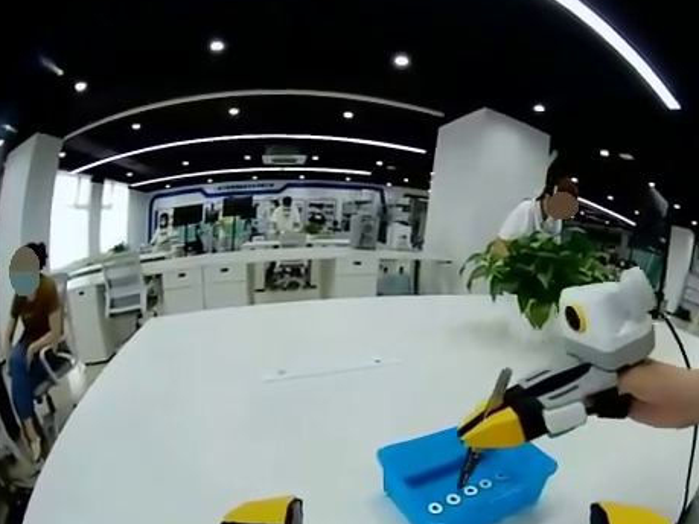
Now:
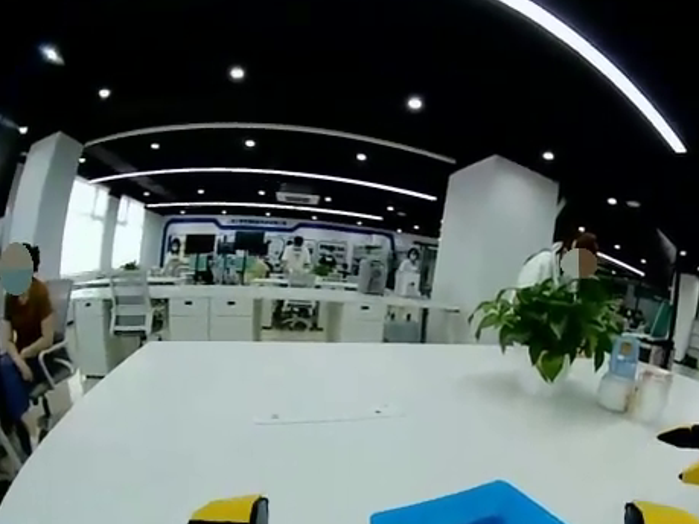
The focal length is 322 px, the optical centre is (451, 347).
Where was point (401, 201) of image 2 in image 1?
[390, 156]
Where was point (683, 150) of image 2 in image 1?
[677, 106]
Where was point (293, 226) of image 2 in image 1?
[280, 187]
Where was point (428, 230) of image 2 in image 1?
[418, 183]
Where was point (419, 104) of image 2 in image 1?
[406, 61]
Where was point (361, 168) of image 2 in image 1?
[348, 125]
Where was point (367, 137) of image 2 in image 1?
[354, 95]
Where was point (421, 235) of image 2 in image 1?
[411, 187]
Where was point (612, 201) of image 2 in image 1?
[605, 153]
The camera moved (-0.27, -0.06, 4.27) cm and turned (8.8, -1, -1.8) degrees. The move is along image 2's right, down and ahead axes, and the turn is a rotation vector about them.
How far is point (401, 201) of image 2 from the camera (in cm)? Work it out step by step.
Same point in image 1: (390, 156)
Lens distortion: too large to triangulate
Estimated depth ≈ 504.1 cm
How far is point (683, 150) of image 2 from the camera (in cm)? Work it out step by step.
Same point in image 1: (677, 106)
Lens distortion: too large to triangulate
Estimated depth ≈ 175.7 cm
